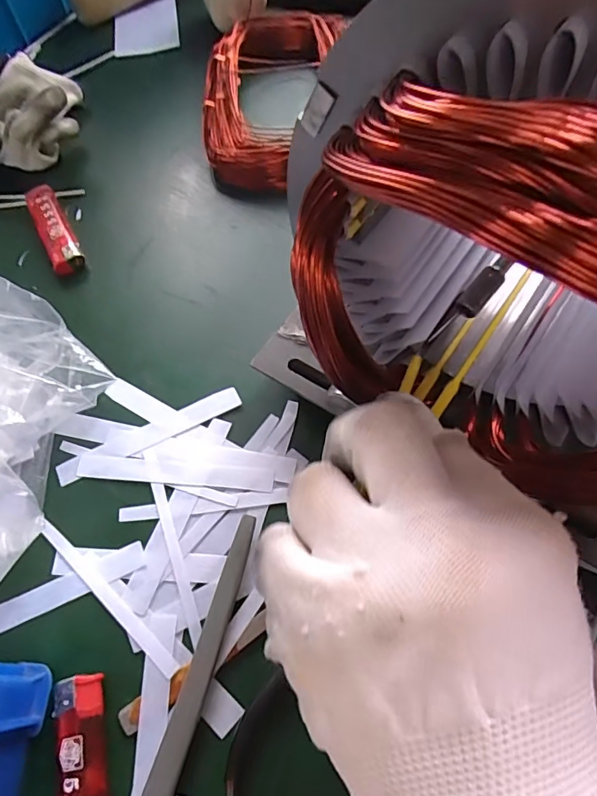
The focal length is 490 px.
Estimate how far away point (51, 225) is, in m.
0.337
